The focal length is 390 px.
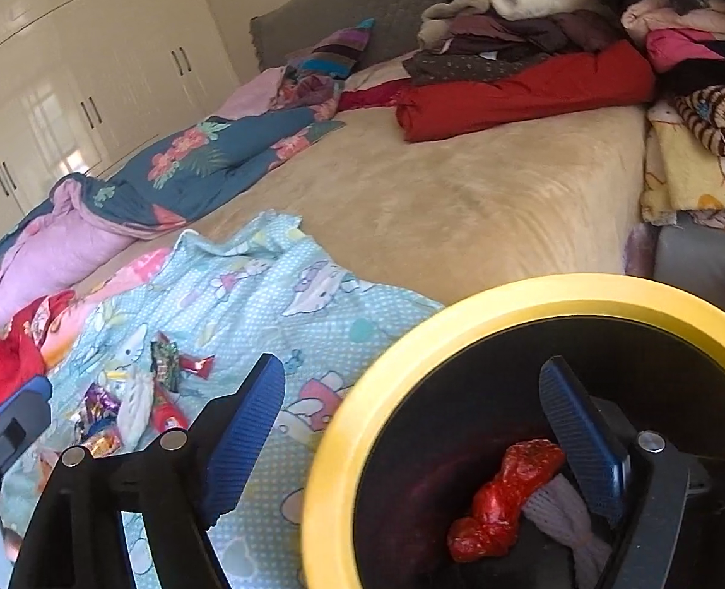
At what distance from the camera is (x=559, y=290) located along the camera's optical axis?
219 millimetres

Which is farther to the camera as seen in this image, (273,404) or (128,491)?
(273,404)

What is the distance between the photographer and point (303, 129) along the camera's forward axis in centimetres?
107.3

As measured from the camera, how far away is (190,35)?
230.7 centimetres

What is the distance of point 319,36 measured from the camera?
1583 millimetres

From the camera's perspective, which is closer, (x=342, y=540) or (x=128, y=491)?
(x=128, y=491)

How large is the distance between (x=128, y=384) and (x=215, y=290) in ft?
0.64

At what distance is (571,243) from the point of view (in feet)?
1.30

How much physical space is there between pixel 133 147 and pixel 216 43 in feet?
3.46

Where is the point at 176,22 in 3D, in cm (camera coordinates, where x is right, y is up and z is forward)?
(-153.4, 201.8, 218.9)

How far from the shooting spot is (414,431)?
0.23 m

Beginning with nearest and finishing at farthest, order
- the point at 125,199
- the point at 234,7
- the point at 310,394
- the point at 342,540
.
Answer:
the point at 342,540 < the point at 310,394 < the point at 125,199 < the point at 234,7

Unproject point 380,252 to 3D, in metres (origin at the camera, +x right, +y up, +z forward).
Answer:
(0.021, 0.047, 0.437)

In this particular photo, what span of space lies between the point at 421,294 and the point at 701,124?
0.54m

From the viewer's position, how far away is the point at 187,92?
2470 mm

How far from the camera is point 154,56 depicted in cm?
218.9

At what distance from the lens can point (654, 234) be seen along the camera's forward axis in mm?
550

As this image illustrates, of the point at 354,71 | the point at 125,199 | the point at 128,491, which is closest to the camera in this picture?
the point at 128,491

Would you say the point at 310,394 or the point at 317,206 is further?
the point at 317,206

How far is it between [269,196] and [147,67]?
2.45 metres

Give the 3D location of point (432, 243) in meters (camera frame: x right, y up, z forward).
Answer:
(0.074, 0.054, 0.405)

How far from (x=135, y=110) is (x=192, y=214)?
7.050ft

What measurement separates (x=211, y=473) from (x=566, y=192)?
468 millimetres
